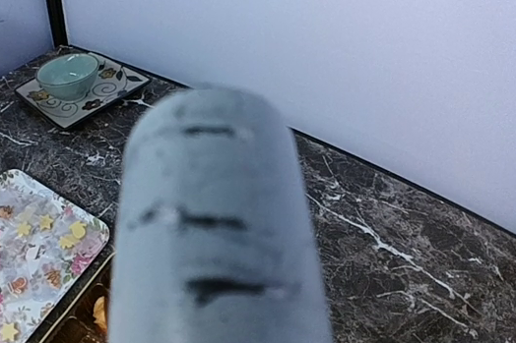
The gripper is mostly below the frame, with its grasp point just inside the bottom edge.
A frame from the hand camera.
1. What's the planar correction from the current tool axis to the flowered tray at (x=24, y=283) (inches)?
Move 8.5 in to the left and 7.5 in down.
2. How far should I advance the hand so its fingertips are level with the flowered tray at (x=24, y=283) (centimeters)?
I'd say 17.3 cm.
